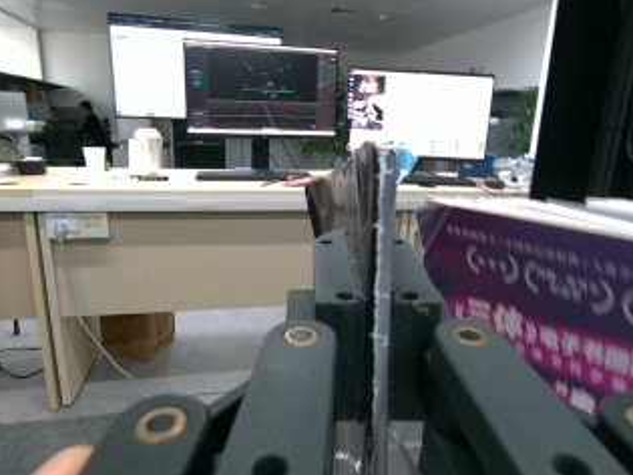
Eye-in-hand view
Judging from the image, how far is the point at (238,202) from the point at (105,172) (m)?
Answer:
about 0.584 metres
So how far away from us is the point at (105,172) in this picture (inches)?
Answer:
about 62.9 inches
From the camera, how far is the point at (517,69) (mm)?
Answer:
about 4648 millimetres
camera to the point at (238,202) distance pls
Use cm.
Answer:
about 137.5 centimetres
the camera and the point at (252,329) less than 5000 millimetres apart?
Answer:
yes
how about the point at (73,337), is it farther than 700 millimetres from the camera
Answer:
yes
